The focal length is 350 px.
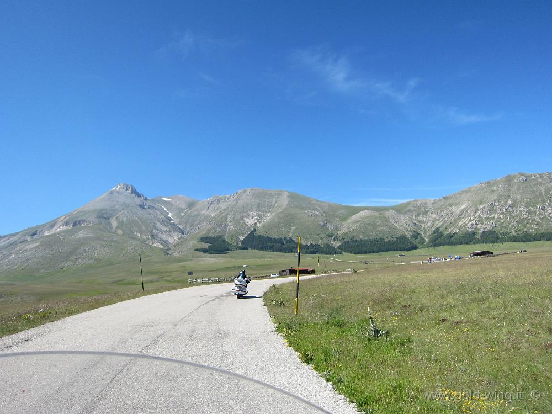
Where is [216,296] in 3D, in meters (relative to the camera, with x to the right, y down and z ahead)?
(-5.46, 8.13, 32.00)

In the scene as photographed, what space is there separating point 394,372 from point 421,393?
1327 mm

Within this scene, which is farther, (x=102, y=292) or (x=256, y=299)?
(x=102, y=292)

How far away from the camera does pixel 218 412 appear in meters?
6.10

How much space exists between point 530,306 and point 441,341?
451 centimetres

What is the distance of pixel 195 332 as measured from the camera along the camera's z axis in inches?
534

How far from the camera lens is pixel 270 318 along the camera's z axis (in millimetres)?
17594

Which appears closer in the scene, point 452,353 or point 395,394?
point 395,394

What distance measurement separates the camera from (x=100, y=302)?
27.3 m

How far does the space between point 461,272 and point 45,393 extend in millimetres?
33941

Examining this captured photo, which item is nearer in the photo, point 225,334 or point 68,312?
point 225,334

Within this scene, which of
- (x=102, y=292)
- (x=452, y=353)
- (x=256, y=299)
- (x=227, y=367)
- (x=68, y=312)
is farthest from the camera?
(x=102, y=292)

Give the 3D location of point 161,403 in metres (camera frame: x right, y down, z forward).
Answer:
(-2.11, 3.62, 6.46)

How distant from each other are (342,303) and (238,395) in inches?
668

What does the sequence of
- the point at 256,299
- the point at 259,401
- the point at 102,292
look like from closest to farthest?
the point at 259,401 → the point at 256,299 → the point at 102,292

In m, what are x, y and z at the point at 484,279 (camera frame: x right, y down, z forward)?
(14.27, 4.93, 24.02)

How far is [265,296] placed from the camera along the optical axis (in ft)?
97.8

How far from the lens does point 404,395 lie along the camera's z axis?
7078 mm

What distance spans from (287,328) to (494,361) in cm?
711

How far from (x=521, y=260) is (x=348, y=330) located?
4005 centimetres

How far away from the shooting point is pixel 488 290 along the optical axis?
18.6m

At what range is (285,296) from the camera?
29.3 metres

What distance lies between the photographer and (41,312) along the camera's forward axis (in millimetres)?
20906
